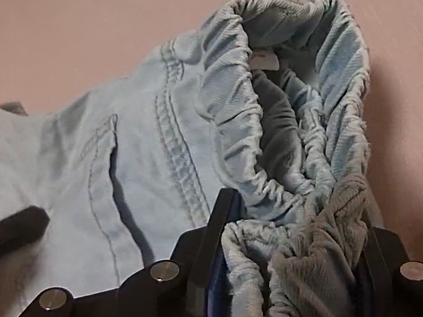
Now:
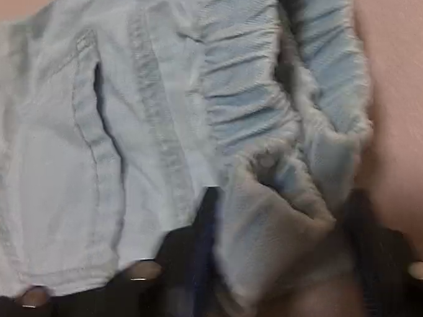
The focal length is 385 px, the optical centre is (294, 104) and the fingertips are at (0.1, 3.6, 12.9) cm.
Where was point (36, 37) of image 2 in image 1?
[69, 131]
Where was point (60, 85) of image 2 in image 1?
[81, 173]
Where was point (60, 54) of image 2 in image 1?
[86, 143]
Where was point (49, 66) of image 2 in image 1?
[79, 157]
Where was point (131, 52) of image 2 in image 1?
[160, 136]
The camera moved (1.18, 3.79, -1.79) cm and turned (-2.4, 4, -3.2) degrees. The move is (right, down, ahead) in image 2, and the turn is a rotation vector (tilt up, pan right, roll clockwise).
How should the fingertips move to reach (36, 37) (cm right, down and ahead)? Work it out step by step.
Same point in image 1: (69, 131)
Lens distortion: too large to triangulate
Depth: about 19.5 cm
Right of the camera: about -15.8 cm
Down from the camera: about -4.1 cm
From the fingertips = (right, down, depth) - fingertips = (-15.8, -4.1, 19.5) - (0.1, 3.6, 12.9) = (-15.9, -7.7, 6.6) cm
If I closed now, would that point be between the fingertips? no
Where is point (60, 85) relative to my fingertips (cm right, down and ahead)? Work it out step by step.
Same point in image 1: (81, 173)
Lens distortion: too large to triangulate
Depth: about 16.5 cm
Right of the camera: about -11.6 cm
Down from the camera: about -0.9 cm
From the fingertips = (right, down, depth) - fingertips = (-11.6, -0.9, 16.5) - (0.1, 3.6, 12.9) = (-11.7, -4.5, 3.6) cm
If I closed now, would that point be between the fingertips? no
